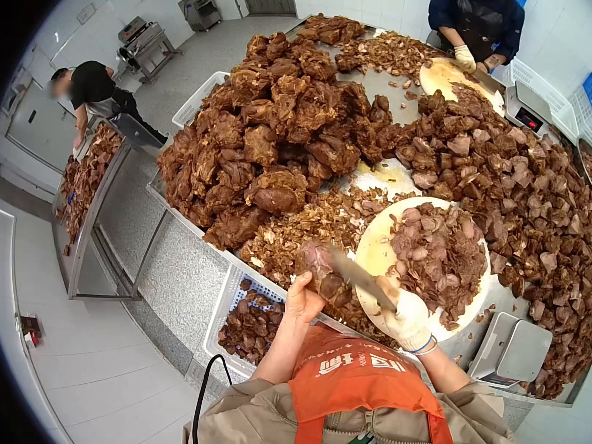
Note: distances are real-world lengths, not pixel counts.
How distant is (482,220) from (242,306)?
3.907 ft

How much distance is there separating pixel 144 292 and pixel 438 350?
222.6 centimetres

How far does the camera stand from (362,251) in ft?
2.012

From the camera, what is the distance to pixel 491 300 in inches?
19.51

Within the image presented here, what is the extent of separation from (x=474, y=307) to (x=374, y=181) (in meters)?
0.515

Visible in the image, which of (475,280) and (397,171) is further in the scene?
(397,171)

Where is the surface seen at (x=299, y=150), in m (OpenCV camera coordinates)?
(0.006, -0.214, 0.664)

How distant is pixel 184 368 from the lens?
1.441 metres

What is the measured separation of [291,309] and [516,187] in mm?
754

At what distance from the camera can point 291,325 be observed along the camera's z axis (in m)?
0.399

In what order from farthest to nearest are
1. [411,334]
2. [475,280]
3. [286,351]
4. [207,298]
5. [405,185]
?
[207,298] → [405,185] → [475,280] → [286,351] → [411,334]

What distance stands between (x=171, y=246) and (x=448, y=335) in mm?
2028

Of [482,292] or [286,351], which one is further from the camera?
[482,292]

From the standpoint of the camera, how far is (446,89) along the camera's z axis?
2.241 feet

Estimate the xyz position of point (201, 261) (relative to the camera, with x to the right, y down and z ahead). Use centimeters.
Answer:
(-73.5, 29.9, 164.8)

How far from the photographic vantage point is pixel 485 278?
497 mm

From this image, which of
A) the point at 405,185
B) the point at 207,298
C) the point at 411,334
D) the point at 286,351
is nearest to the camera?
the point at 411,334

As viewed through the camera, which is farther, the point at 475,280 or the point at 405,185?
the point at 405,185

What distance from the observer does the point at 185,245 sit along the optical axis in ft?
5.764

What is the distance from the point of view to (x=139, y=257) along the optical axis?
1.850 metres

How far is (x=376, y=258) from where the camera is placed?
1.963ft

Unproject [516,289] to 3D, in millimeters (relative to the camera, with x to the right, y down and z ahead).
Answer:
(719, 229, 465)

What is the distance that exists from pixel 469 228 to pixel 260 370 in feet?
2.098
